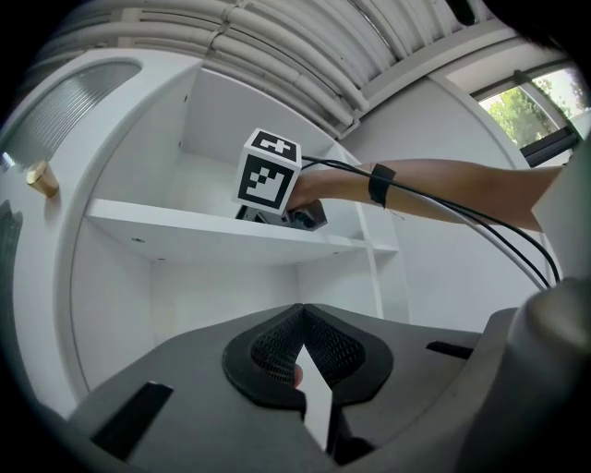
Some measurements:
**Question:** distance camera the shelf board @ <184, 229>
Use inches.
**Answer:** Roughly 3.7 inches

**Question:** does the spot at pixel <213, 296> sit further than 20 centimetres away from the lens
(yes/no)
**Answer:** Yes

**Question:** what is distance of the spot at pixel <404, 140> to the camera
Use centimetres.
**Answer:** Roughly 70.4 centimetres

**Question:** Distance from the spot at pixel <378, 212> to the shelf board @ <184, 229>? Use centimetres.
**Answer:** Roughly 61.3 centimetres

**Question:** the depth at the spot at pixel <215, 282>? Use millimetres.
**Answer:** Roughly 285 millimetres

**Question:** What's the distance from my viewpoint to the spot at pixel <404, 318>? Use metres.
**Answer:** Roughly 0.391 metres

